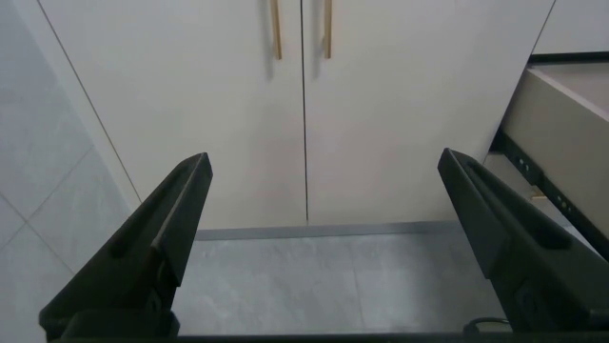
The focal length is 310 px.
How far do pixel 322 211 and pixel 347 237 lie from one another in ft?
0.541

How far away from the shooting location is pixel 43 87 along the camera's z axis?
52.5 centimetres

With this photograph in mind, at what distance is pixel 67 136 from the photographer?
1.887 ft

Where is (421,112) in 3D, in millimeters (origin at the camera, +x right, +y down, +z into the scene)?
(234, -121, 611)

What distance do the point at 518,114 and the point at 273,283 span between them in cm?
67.6

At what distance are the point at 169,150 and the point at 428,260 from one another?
716 millimetres

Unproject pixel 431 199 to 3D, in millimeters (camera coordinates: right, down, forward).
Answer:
(322, 63, 772)

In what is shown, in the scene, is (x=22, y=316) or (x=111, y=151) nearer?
(x=22, y=316)

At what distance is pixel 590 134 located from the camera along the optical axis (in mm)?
447

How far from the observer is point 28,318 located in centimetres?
48.9

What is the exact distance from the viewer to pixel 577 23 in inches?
19.95

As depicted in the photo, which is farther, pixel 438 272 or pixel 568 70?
pixel 438 272

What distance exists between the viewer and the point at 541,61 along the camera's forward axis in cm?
55.3

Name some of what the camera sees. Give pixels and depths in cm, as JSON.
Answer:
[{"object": "grey tiled floor", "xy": [315, 286], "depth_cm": 80.4}, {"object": "cabinet doors", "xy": [304, 104], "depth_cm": 59.7}]

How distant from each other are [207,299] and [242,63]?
58.3cm

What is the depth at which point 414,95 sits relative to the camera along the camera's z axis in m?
0.588

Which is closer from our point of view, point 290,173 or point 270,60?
point 270,60

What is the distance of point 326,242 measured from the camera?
2.953 ft
